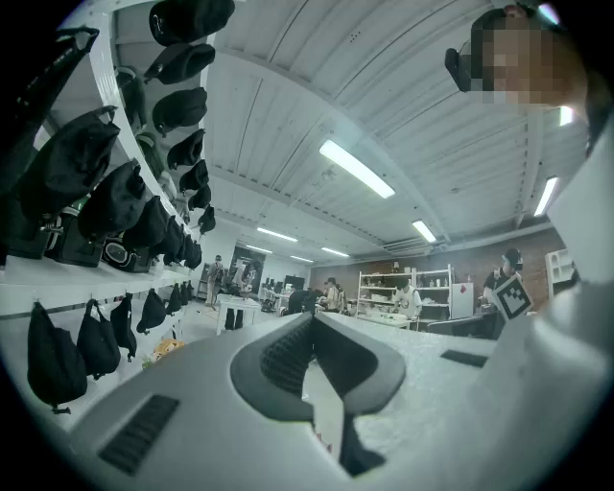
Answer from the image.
Camera distance of the surface at [308, 298]? (in feet) Roughly is fine. Use a full sentence.

The camera sees the surface at [308, 298] at a depth of 7 feet.

Give me the range from the camera to the surface at [389, 286]. (in feet) Roughly is fine. Use a full sentence.

Along the camera's viewing axis, the surface at [389, 286] is 13 feet out.

how far away is the surface at [200, 323] from the camera in this shot
(in feet) Roughly is fine. Use a full sentence.

The camera sees the surface at [200, 323] at a depth of 7 feet.

Depth ordering question: the surface at [370, 297] in front of the surface at [417, 272] relative to the camera? Yes or no?

No

